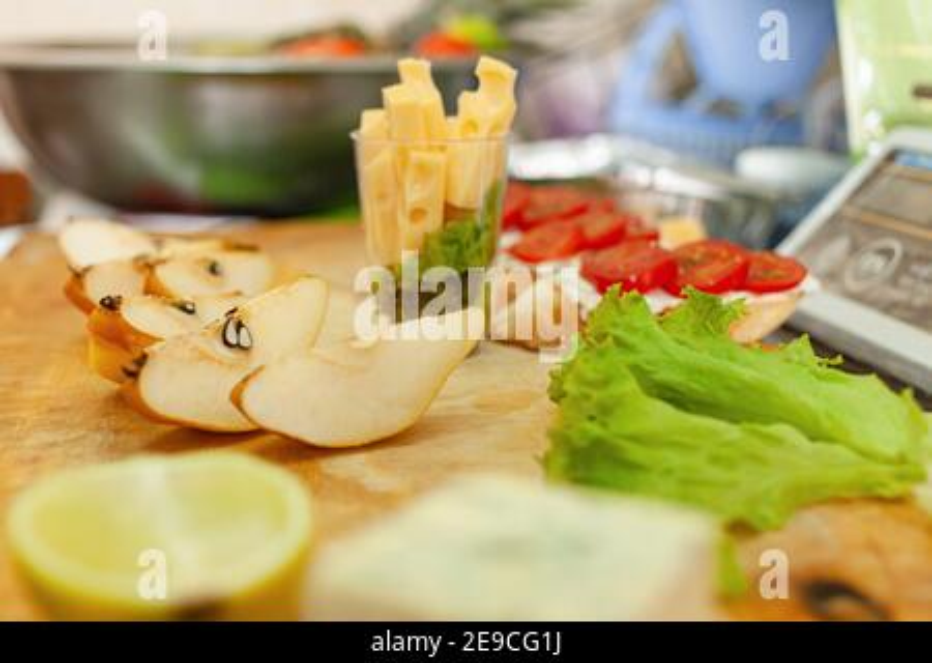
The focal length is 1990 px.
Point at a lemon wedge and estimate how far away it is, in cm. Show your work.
Location: (164, 539)
Edges: (11, 541), (309, 537)
Apparent span = √((309 − 11)² + (541 − 537)²) = 298 px
Physical span ≈ 6.3 cm
Depth = focal length × physical span / apparent span = 1990 × 6.3 / 298 = 42.1 cm
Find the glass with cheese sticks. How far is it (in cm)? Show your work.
Location: (435, 170)
Edges: (413, 272), (481, 59)
Apparent span = √((481 − 413)² + (272 − 59)²) = 224 px
Physical span ≈ 7.5 cm
Depth = focal length × physical span / apparent span = 1990 × 7.5 / 224 = 66.6 cm
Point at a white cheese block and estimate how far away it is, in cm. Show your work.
Location: (522, 560)
Edges: (311, 568), (713, 552)
Apparent span = √((713 − 311)² + (568 − 552)²) = 402 px
Physical span ≈ 8.1 cm
Depth = focal length × physical span / apparent span = 1990 × 8.1 / 402 = 40.1 cm
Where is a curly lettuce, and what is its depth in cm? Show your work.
Location: (699, 450)
Edges: (558, 417), (906, 492)
Apparent span = √((906 − 558)² + (492 − 417)²) = 356 px
Physical span ≈ 9.2 cm
Depth = focal length × physical span / apparent span = 1990 × 9.2 / 356 = 51.4 cm
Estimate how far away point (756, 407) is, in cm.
54.4
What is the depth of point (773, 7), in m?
0.882
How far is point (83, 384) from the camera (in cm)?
64.2
